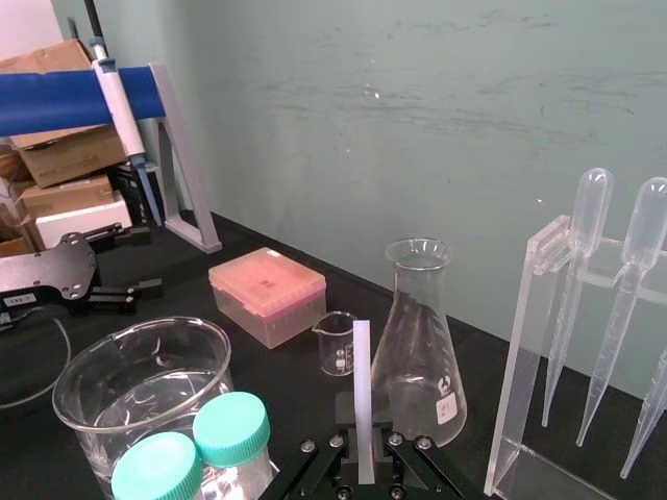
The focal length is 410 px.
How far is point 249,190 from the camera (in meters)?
1.25

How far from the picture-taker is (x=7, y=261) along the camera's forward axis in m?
0.36

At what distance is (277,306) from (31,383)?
0.841 ft

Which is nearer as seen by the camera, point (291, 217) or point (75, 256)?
point (75, 256)

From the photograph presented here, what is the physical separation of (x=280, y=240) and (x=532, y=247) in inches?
41.27

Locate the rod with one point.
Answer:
(362, 392)

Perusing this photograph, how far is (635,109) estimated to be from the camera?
486mm

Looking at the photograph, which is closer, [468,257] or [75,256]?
[75,256]

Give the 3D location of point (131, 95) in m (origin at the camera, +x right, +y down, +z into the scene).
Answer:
(-0.285, -0.224, 0.564)

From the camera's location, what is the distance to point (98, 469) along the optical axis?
8.79 inches

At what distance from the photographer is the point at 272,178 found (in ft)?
3.69

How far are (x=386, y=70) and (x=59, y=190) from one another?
56.74 inches

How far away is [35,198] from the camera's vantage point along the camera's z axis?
1548mm

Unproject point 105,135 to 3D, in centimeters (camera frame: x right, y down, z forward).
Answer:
(-94.0, -49.0, 165.0)

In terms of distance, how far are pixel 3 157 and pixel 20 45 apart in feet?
2.81

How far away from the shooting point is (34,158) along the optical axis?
1551mm

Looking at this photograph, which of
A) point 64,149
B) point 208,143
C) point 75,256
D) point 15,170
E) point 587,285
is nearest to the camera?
point 75,256

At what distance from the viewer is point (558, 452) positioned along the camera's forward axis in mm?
304
